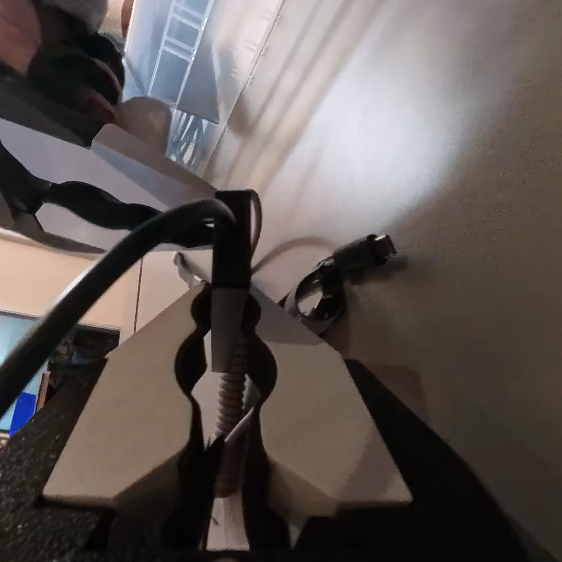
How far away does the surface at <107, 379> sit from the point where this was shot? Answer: Approx. 3.2 inches
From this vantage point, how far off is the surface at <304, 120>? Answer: Approx. 9.4 inches
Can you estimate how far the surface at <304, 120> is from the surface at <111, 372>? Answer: Approx. 7.9 inches
